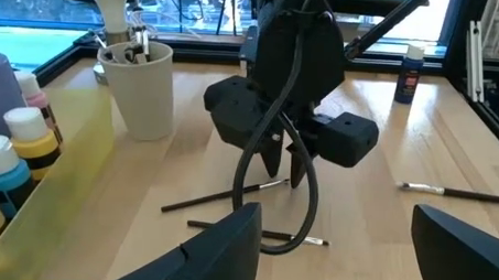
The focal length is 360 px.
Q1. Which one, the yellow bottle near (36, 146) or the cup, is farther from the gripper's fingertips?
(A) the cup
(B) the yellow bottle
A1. (A)

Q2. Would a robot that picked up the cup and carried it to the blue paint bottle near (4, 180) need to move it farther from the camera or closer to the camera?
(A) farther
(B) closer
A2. (B)

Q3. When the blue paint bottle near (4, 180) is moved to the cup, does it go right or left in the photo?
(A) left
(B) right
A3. (B)

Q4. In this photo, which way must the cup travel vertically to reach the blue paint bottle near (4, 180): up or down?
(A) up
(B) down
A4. (B)

